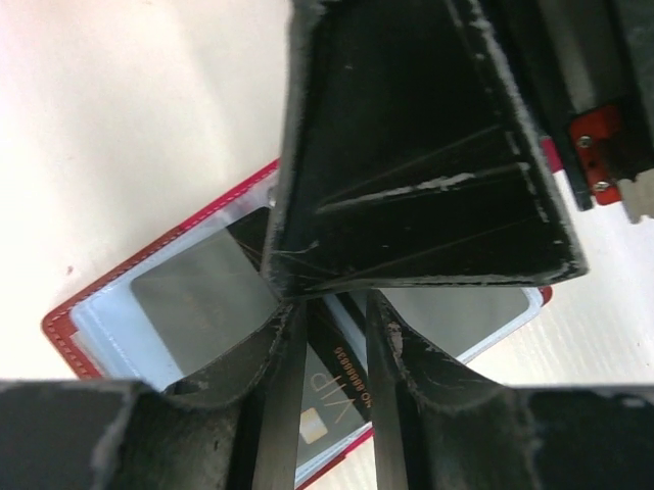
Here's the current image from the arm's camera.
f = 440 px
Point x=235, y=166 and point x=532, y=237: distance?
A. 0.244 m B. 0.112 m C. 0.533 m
B
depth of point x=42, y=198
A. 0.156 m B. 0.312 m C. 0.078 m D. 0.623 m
A
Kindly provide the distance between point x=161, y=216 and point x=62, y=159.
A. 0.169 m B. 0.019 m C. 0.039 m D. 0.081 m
C
